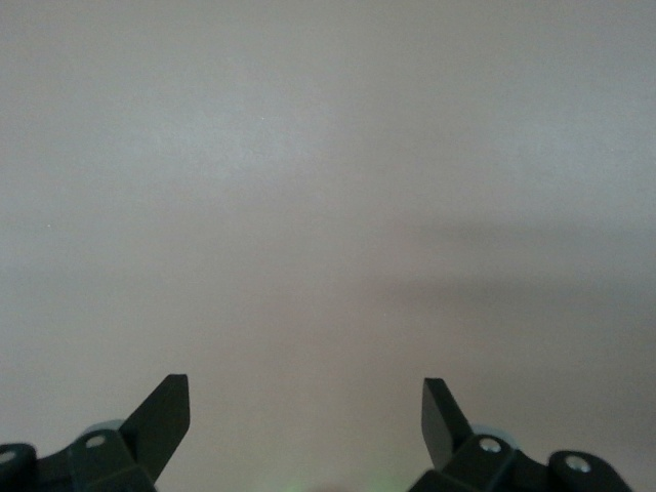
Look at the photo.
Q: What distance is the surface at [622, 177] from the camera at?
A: 0.564 metres
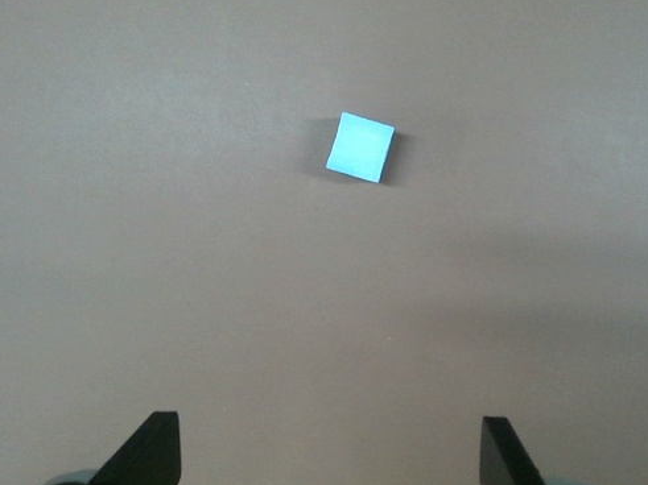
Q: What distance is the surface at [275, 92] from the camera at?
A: 0.602 metres
